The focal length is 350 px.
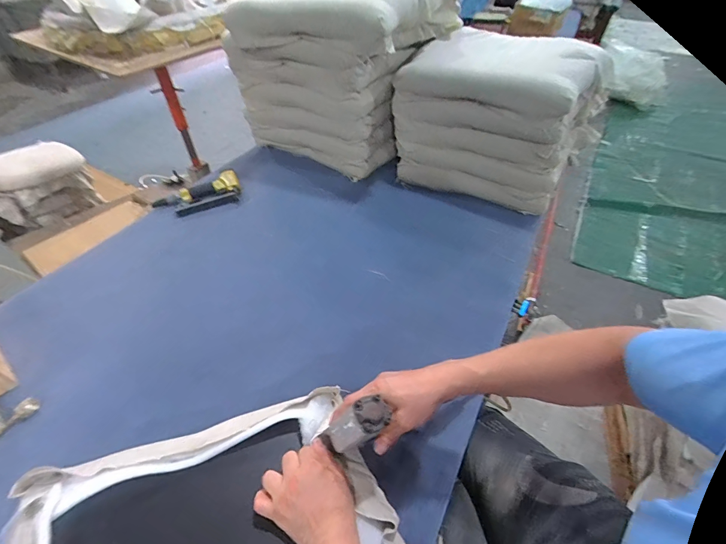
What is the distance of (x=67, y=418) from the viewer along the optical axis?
1.974 feet

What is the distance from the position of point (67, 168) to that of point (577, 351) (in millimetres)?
2295

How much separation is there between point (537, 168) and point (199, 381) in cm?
94.0

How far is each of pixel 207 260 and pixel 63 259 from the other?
3.856ft

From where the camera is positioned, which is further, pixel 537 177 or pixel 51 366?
pixel 537 177

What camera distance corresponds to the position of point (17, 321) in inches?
29.14

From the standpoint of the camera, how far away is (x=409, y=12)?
855 mm

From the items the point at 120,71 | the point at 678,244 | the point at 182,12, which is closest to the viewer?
the point at 120,71

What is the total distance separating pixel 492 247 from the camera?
34.98 inches

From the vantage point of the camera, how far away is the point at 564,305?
1.707 m

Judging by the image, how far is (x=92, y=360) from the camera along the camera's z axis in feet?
2.178

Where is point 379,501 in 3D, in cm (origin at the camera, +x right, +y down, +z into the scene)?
(2.3, 31.7, 47.8)

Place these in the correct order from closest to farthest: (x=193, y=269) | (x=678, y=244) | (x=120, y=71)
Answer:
1. (x=193, y=269)
2. (x=120, y=71)
3. (x=678, y=244)

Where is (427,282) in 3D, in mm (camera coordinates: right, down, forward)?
(159, 26, 855)

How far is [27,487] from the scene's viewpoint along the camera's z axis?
1.505ft

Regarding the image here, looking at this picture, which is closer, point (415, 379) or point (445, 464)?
point (415, 379)

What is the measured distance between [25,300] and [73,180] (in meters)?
1.372

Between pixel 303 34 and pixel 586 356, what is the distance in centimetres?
91.9

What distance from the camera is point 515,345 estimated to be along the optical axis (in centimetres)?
44.5

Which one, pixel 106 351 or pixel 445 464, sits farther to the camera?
pixel 106 351

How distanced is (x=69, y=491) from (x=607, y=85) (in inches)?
55.22

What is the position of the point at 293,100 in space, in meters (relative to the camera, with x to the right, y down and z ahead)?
(-0.205, -0.506, 1.024)

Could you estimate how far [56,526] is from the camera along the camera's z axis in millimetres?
444
